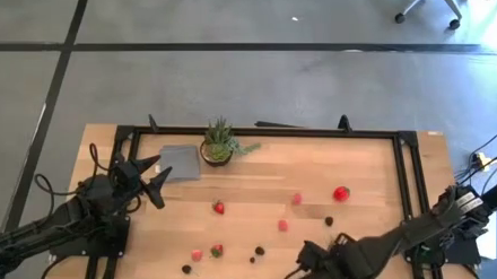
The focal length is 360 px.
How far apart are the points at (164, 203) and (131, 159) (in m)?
0.144
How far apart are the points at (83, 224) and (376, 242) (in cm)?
66.3
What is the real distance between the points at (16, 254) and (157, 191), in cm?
38.3
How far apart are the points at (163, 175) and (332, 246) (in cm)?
46.1
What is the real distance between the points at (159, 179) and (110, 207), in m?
0.137
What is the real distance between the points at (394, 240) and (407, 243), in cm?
2.1
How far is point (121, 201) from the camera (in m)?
0.887
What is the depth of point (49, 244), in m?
0.903
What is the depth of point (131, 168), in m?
0.856
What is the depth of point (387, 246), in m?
0.619
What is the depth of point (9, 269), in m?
0.896
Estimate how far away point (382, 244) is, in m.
0.620
